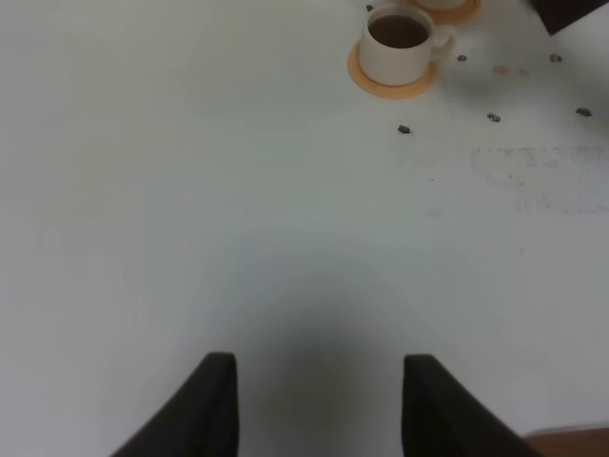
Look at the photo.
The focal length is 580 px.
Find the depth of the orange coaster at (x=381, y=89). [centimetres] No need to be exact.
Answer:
47
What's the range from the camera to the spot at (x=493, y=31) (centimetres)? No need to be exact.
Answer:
52
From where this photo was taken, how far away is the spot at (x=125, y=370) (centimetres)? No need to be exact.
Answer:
34
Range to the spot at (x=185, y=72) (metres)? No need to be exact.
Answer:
0.48
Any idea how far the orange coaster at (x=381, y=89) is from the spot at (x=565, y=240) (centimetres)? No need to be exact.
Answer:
18
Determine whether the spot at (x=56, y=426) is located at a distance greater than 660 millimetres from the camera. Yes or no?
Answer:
no
